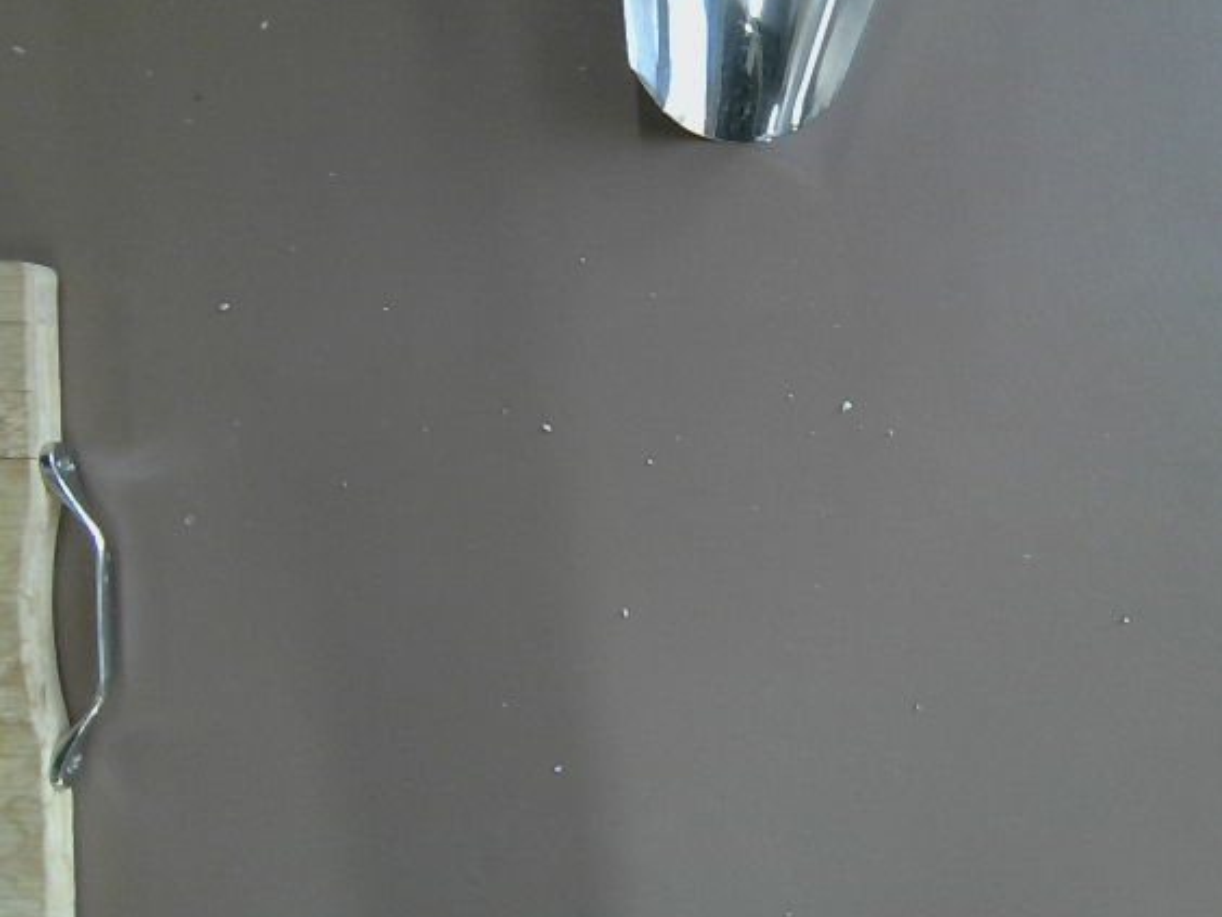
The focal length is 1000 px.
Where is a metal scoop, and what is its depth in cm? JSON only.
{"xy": [744, 33], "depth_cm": 31.6}
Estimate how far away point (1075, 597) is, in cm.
34.4
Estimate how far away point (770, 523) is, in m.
0.344
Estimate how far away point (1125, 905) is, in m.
0.349
